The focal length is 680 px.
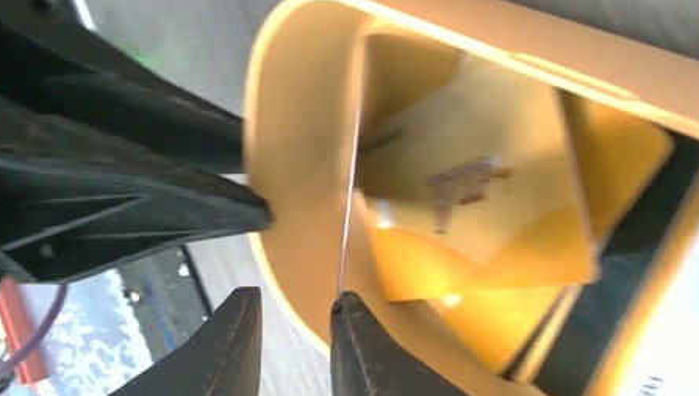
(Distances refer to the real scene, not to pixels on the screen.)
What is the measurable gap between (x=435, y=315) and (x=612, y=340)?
0.178ft

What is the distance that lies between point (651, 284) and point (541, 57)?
0.060 metres

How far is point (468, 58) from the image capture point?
0.168m

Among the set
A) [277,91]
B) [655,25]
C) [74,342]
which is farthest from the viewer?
[74,342]

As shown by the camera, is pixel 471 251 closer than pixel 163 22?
Yes

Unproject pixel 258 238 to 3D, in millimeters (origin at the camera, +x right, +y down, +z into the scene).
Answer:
(-28, 12, 203)

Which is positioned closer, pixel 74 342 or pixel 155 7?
pixel 155 7

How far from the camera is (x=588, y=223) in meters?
0.152

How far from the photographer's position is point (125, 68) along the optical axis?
0.193 m

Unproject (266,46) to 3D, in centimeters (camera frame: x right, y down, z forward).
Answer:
(-2.2, -3.9, 17.6)

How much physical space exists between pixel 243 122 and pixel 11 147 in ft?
0.221

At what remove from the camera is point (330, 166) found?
0.212m

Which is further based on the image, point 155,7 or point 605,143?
point 155,7

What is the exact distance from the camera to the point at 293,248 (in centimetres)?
20.7

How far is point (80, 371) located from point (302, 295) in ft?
1.597

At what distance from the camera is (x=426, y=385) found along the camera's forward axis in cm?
8.9

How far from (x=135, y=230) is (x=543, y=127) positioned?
122 mm

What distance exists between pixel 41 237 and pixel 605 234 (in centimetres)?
15.8

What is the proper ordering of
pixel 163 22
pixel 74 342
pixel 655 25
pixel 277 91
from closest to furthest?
pixel 655 25, pixel 277 91, pixel 163 22, pixel 74 342

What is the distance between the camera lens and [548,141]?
6.00 inches

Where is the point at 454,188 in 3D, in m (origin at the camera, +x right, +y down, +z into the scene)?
(0.027, -0.002, 0.177)

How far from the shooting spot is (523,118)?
0.514 ft

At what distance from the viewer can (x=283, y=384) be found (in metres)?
0.316
